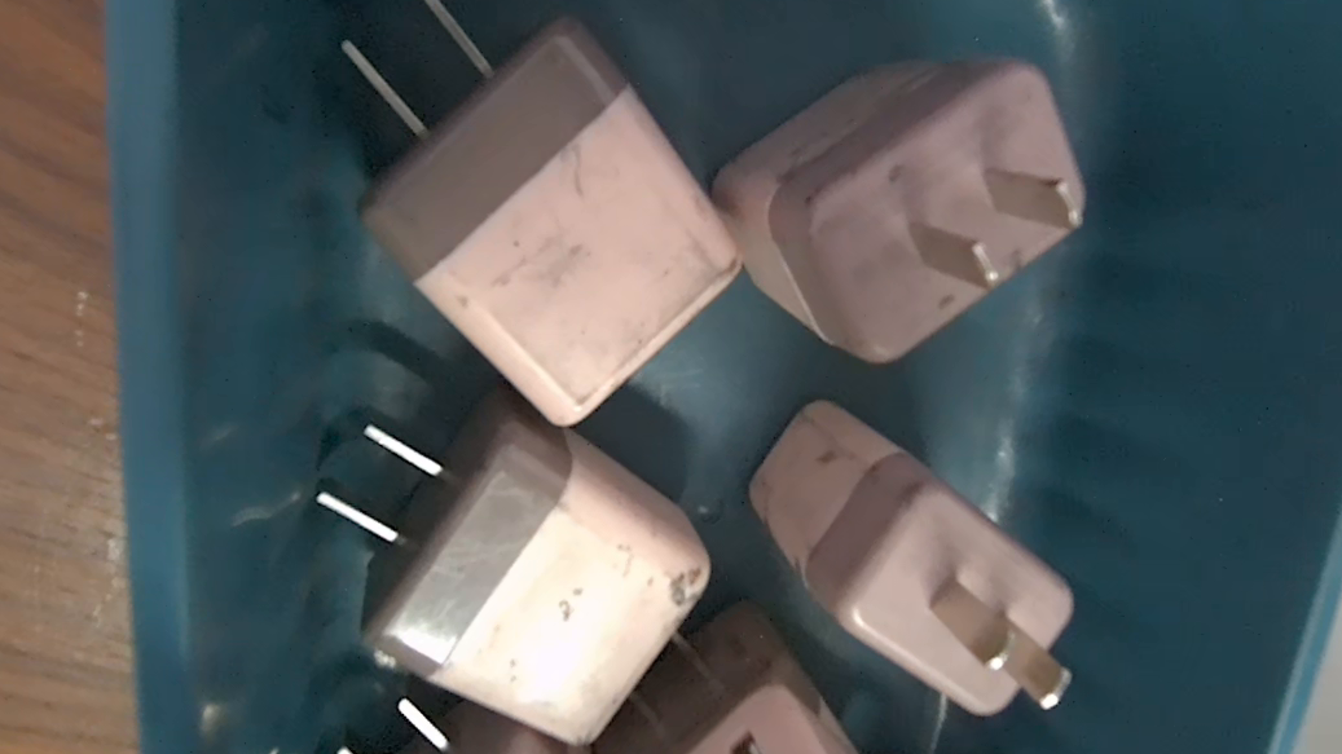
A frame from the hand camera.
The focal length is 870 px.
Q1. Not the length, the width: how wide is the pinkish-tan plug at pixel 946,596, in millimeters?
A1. Best guess: 26 millimeters.

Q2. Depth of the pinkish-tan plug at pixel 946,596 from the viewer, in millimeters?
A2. I'd say 131 millimeters.

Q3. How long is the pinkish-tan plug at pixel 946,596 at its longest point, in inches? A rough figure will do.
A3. About 2 inches.

